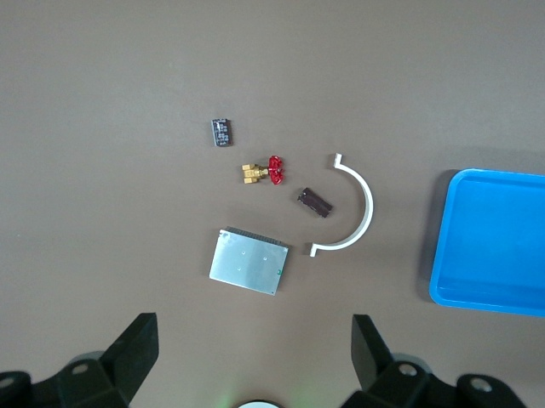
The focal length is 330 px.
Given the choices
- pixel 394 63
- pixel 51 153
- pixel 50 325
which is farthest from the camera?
pixel 50 325

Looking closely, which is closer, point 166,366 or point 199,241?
point 199,241

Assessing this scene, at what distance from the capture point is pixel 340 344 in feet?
2.215

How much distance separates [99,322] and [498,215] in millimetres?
826

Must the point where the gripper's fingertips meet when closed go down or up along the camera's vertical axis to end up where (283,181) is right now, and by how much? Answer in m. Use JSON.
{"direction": "up", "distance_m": 0.112}

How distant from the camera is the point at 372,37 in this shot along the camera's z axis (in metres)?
0.577

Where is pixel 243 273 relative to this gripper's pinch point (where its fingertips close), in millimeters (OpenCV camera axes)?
(-50, 61, 455)

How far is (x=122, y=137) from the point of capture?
24.44 inches

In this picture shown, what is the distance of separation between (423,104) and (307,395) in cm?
62.8

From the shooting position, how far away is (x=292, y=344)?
2.227ft

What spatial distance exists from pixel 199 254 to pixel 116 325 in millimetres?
242

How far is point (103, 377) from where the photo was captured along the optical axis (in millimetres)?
100

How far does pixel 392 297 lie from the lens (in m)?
0.655

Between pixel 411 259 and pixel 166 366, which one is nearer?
pixel 411 259

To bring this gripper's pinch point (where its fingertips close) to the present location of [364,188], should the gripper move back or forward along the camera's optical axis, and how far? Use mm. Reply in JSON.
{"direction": "forward", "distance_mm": 432}

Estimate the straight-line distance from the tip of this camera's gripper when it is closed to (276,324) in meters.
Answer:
0.538

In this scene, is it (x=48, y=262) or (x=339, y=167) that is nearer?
(x=339, y=167)

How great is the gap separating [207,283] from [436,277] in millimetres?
440

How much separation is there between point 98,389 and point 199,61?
1.968ft

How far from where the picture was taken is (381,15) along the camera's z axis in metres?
0.571

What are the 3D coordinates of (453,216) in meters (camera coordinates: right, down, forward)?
(0.338, 0.017, 0.622)

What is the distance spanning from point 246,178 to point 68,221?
0.371 metres

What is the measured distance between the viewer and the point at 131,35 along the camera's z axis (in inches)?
23.21

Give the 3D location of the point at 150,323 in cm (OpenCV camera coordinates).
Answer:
(-5.4, 5.0, 14.2)

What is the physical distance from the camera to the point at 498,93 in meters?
0.585

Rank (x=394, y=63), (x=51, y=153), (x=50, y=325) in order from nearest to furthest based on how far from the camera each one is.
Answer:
(x=394, y=63), (x=51, y=153), (x=50, y=325)

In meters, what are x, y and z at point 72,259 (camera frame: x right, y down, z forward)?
(-0.411, 0.106, 0.665)
